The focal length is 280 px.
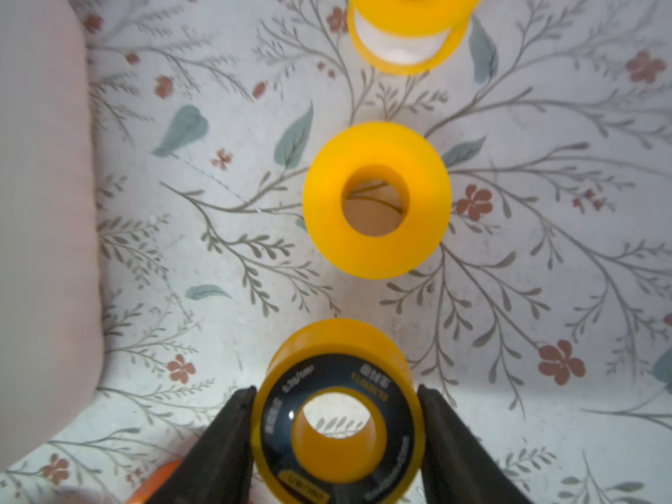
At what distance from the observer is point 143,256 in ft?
0.485

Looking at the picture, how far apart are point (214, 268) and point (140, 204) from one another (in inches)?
2.06

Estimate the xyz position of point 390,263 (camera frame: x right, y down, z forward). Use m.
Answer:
(0.021, 0.004, 0.110)

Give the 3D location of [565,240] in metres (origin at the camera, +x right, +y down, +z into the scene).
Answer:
(0.104, -0.005, 0.127)

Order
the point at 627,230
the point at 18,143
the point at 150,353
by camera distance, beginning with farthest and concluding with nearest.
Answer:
the point at 150,353 > the point at 627,230 > the point at 18,143

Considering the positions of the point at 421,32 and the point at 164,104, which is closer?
the point at 421,32

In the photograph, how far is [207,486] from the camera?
0.213 feet

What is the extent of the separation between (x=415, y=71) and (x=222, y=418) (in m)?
0.152

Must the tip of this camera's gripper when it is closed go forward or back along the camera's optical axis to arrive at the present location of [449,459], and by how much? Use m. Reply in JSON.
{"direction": "back", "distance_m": 0.024}

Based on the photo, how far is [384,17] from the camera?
11.1 centimetres

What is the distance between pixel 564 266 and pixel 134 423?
22.3cm

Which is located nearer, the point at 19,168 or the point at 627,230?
the point at 19,168

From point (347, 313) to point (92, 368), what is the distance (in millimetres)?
126

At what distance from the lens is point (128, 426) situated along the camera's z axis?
5.83 inches

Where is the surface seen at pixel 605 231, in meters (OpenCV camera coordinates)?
(0.120, -0.009, 0.126)

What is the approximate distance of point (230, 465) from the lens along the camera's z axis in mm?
76

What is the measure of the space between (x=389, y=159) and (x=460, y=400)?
0.349ft

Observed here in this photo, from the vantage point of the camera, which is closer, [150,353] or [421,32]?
[421,32]

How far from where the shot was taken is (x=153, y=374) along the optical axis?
14.7 cm

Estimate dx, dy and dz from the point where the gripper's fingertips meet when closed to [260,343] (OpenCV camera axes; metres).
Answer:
(-0.038, -0.007, 0.045)

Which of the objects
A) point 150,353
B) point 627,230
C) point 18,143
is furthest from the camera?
point 150,353

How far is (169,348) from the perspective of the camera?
146 mm

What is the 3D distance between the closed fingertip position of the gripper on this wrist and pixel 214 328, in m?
0.079

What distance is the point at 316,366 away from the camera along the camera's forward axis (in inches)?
3.35

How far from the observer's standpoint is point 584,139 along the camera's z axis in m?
0.127

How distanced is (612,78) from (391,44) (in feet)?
0.331

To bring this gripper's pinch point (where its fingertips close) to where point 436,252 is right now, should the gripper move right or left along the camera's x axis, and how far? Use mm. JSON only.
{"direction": "right", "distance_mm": 47}
